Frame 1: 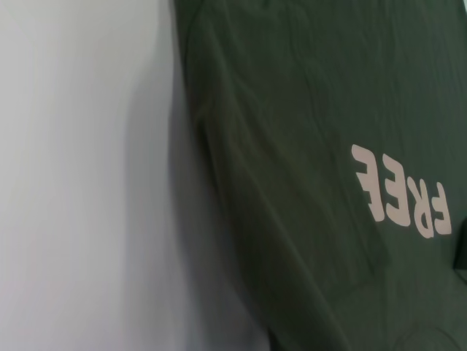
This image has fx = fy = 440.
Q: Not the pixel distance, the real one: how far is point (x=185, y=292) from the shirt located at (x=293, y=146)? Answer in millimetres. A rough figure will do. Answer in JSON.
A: {"estimate_mm": 112}
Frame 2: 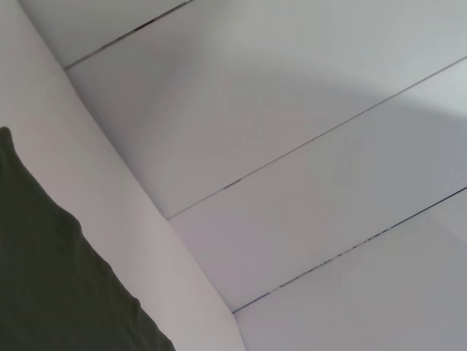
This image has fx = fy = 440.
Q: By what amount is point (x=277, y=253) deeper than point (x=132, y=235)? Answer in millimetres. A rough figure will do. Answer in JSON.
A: {"estimate_mm": 426}
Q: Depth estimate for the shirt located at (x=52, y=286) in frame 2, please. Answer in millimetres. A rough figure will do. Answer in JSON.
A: {"estimate_mm": 397}
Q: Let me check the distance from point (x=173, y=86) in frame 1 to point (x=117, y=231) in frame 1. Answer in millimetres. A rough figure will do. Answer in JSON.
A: {"estimate_mm": 78}
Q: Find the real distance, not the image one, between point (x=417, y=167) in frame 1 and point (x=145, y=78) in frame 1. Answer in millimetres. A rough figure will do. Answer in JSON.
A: {"estimate_mm": 265}
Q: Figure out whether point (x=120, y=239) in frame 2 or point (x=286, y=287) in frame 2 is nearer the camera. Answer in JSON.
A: {"estimate": "point (x=120, y=239) in frame 2"}
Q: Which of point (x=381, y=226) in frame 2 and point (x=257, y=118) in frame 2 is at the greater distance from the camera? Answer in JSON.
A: {"estimate": "point (x=381, y=226) in frame 2"}
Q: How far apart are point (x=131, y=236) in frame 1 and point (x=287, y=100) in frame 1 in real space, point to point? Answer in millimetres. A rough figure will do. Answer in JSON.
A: {"estimate_mm": 134}
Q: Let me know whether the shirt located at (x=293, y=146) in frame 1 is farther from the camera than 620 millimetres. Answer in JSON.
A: {"estimate": false}
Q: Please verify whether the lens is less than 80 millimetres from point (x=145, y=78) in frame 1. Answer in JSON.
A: {"estimate": false}
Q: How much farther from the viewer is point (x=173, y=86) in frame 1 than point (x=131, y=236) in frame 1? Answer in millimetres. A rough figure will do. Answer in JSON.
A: {"estimate_mm": 35}
